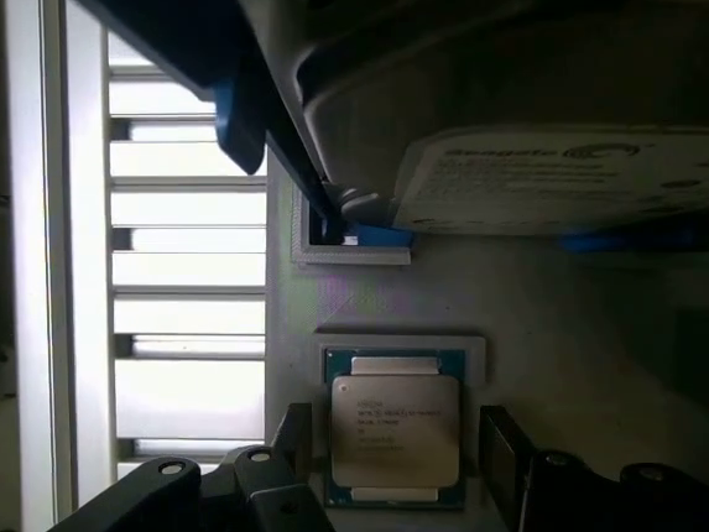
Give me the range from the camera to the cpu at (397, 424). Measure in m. 0.158 m
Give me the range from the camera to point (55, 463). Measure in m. 0.182 m
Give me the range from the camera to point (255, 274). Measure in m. 0.179 m
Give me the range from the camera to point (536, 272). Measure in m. 0.168 m
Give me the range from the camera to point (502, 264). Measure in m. 0.168 m
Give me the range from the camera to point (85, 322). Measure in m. 0.183 m
